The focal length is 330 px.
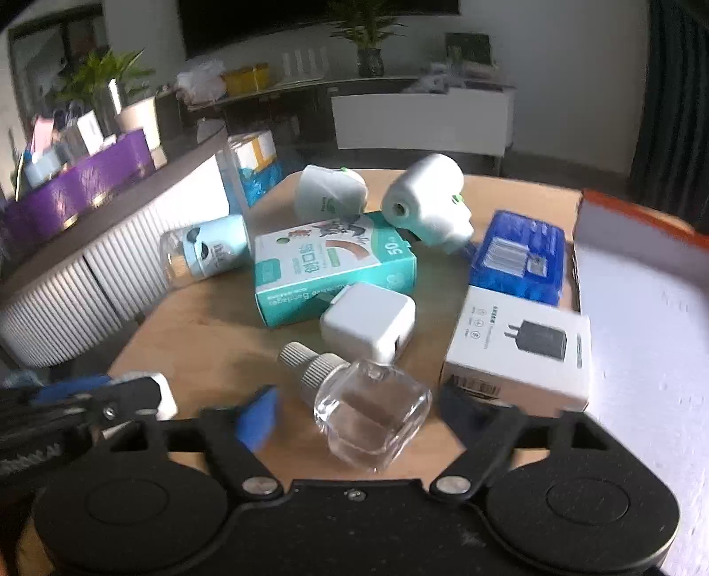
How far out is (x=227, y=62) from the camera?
120.9 cm

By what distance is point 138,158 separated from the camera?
14.43 inches

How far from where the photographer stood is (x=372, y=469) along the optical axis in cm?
12.0

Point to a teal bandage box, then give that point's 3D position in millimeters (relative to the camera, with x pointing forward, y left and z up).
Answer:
(330,266), at (180, 14, 25)

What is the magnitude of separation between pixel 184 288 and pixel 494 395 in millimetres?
221

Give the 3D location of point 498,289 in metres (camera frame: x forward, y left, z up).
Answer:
(0.173, -0.079, 0.012)

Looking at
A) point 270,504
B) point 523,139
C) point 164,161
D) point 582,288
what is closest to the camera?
point 270,504

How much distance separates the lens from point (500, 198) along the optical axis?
29.2cm

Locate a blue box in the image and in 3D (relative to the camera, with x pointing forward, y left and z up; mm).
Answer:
(516, 257), at (174, -92, 31)

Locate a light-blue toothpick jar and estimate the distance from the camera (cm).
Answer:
(204, 257), 22.0 cm

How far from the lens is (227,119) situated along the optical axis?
3.946ft

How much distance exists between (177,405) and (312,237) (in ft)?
0.419

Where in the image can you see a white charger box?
(519, 348)

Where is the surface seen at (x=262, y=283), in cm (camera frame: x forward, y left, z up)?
(17.8, 5.2, 1.6)

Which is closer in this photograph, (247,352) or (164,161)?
(247,352)

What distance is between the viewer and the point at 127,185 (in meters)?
0.324

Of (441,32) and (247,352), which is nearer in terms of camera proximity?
(247,352)

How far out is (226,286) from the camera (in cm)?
22.3

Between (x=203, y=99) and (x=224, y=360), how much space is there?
1.469 metres

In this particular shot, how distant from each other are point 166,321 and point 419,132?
1027mm

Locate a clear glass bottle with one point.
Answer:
(370, 414)

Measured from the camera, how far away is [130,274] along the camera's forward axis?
0.422 meters

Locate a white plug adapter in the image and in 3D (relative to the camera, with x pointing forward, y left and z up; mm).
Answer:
(368,321), at (150, -5, -5)
